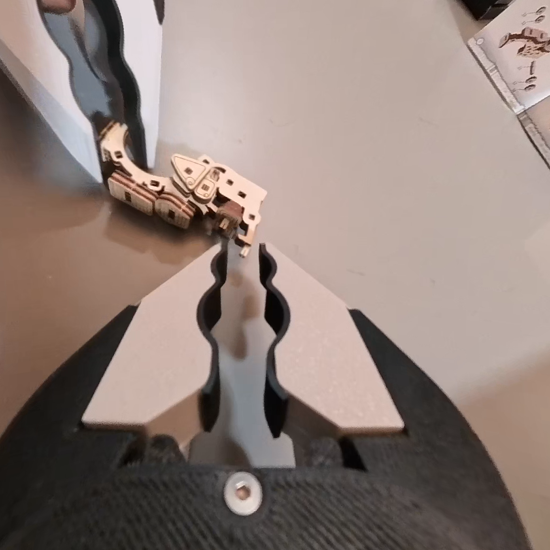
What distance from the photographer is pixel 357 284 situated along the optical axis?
0.625ft

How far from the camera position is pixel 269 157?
0.657 ft

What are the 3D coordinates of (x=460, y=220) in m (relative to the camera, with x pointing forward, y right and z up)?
(0.235, 0.126, 0.038)

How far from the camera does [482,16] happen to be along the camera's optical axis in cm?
33.4

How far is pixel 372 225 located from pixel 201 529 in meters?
0.191

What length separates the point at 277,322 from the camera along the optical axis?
10.7 centimetres

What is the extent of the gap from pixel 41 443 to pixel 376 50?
33.0 centimetres

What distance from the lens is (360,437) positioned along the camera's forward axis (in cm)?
6.5

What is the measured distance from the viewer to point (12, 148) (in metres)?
0.149

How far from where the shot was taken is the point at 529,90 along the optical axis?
292 millimetres

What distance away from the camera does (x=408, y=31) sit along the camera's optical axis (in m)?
0.295

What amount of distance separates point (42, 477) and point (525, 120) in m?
0.391

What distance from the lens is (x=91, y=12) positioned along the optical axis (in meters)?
0.144

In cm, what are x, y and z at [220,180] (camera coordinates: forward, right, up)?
(15.9, -2.9, 4.8)

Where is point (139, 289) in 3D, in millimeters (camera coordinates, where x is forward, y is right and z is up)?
(148, -66, -7)

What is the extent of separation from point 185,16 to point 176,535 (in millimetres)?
282
